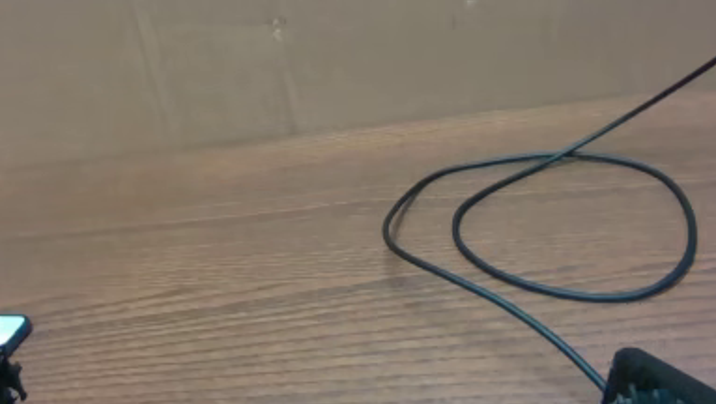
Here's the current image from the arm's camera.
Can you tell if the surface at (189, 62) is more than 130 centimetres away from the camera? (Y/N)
N.
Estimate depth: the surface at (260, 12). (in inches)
23.5 inches.
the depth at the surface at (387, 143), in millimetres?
601 millimetres.
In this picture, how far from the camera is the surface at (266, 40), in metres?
0.612 metres.
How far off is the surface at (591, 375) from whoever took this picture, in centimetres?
32.1 centimetres.
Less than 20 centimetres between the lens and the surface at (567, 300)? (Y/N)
N.
